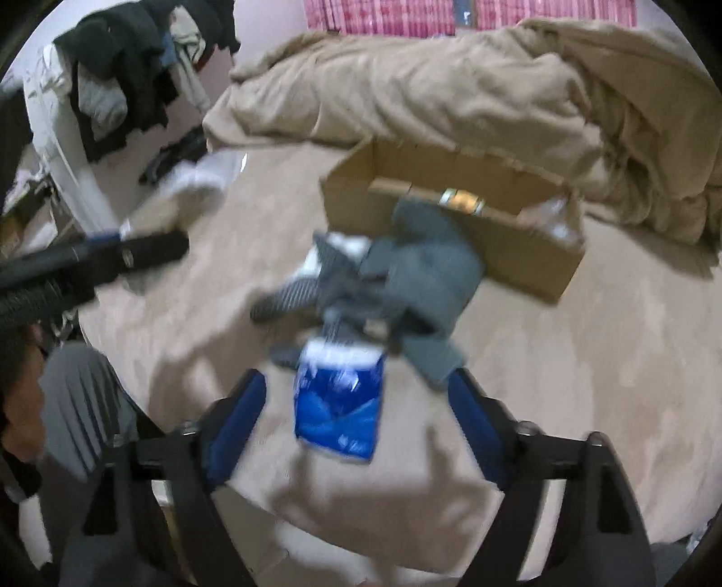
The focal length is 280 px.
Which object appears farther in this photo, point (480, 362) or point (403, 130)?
point (403, 130)

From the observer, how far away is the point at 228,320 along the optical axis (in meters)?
0.247

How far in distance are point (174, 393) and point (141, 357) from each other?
7.6 centimetres

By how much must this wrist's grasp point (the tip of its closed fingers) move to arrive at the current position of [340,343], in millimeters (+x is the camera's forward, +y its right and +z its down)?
(51, -12, -5)

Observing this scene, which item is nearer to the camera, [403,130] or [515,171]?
[515,171]

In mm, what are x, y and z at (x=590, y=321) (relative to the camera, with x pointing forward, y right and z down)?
(196, 224, 25)

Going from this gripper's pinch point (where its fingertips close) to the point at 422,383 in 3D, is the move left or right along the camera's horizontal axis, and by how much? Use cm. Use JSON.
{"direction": "right", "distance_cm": 4.7}

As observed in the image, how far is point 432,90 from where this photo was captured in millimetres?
313

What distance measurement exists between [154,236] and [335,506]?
19.9cm

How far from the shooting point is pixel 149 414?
7.94 inches

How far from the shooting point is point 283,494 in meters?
0.161

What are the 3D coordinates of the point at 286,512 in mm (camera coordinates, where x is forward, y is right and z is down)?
(154, -51, 159)

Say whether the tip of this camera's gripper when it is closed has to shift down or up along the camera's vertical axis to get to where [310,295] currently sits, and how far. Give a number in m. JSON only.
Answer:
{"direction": "up", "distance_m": 0.037}

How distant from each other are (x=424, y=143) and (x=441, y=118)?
3.73 inches

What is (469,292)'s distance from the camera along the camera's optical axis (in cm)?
21.2

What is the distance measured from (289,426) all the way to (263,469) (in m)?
0.042

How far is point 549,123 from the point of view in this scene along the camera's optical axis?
0.241 meters

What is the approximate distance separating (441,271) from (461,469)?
0.477 ft

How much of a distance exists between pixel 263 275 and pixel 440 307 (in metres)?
0.179

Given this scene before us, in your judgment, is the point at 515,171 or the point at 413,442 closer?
the point at 413,442

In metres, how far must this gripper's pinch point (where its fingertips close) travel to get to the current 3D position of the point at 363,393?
0.036

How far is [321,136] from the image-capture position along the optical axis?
0.452 meters

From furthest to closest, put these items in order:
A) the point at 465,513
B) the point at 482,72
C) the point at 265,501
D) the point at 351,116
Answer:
the point at 351,116, the point at 482,72, the point at 265,501, the point at 465,513

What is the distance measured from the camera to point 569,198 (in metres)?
0.218

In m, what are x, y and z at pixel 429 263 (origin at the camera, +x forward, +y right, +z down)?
(0.206, 0.055, -0.024)

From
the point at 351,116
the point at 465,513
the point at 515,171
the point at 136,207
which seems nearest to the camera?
the point at 465,513

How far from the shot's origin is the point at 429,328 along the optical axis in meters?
0.197
